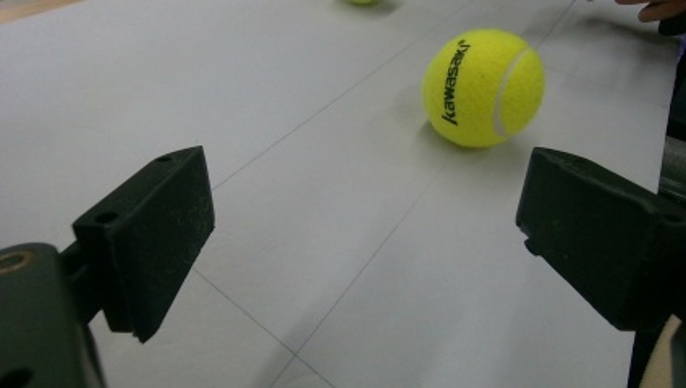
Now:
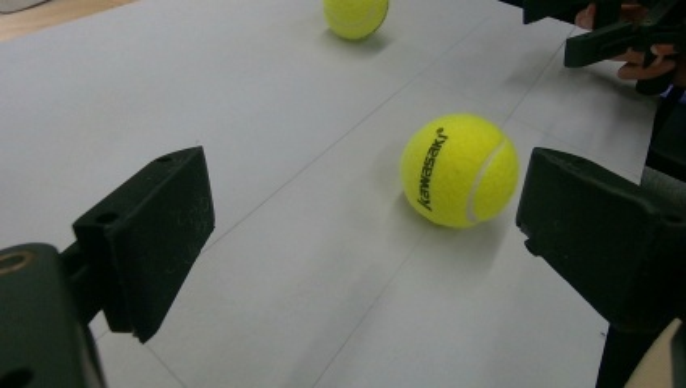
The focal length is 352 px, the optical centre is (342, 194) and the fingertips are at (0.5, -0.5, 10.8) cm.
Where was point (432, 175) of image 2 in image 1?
[457, 84]
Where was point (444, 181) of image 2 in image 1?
[469, 88]
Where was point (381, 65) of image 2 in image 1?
[392, 24]
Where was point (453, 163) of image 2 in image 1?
[478, 67]
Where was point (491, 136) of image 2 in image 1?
[514, 41]
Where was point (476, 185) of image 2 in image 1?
[503, 88]
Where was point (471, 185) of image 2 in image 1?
[498, 88]
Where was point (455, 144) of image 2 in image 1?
[478, 50]
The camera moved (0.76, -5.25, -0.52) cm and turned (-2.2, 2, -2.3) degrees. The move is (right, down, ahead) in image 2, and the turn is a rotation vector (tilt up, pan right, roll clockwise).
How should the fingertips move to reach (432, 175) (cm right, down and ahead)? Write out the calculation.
Same point in image 1: (457, 84)
Lens distortion: small
Corrected for the turn = (457, 84) rotated by (2.2, -2, 2.3) degrees = (449, 75)
Shift in y = 75 - 175 = -100 px
Pixels from centre = 75 - 194 = -119 px
Depth = (focal length * move down - pixels from centre * move ahead) / shift = (352 * (-5.25) - (-119) * (-0.52)) / (-100) = (-1848 - 61.88) / (-100) = -1909.88 / (-100) = 19.1 cm
Right of the camera = (x - centre x) * depth / focal length = (432 - 342) * 19.1 / 352 = 4.9 cm
Down from the camera = (y - centre y) * depth / focal length = (175 - 194) * 19.1 / 352 = -1.0 cm
From the fingertips = (right, down, depth) - fingertips = (4.9, -1.0, 19.1) - (0.5, -0.5, 10.8) = (4.4, -0.5, 8.3) cm
Between the fingers? no
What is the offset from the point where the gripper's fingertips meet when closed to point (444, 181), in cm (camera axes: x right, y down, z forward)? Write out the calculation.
Same point in image 1: (469, 88)
Lens distortion: small
Corrected for the turn = (469, 88) rotated by (2.2, -2, 2.3) degrees = (461, 79)
Shift in y = 79 - 181 = -102 px
Pixels from centre = 79 - 194 = -115 px
Depth = (focal length * move down - pixels from centre * move ahead) / shift = (352 * (-5.25) - (-115) * (-0.52)) / (-102) = (-1848 - 59.8) / (-102) = -1907.8 / (-102) = 18.7 cm
Right of the camera = (x - centre x) * depth / focal length = (444 - 342) * 18.7 / 352 = 5.4 cm
Down from the camera = (y - centre y) * depth / focal length = (181 - 194) * 18.7 / 352 = -0.7 cm
From the fingertips = (right, down, depth) - fingertips = (5.4, -0.7, 18.7) - (0.5, -0.5, 10.8) = (4.9, -0.2, 7.9) cm
Between the fingers? no
